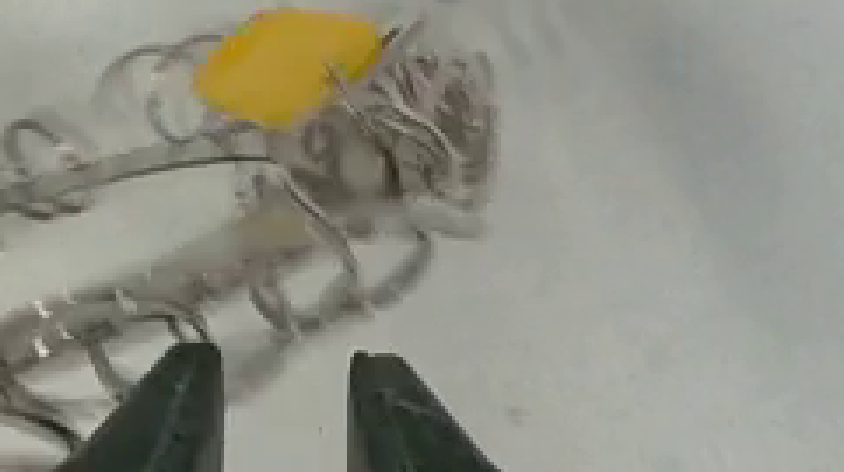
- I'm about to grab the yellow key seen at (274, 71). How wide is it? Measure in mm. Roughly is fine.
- 22 mm
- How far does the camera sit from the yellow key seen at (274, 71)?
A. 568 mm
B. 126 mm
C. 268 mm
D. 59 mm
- C. 268 mm
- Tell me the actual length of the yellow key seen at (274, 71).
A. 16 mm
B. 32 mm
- B. 32 mm
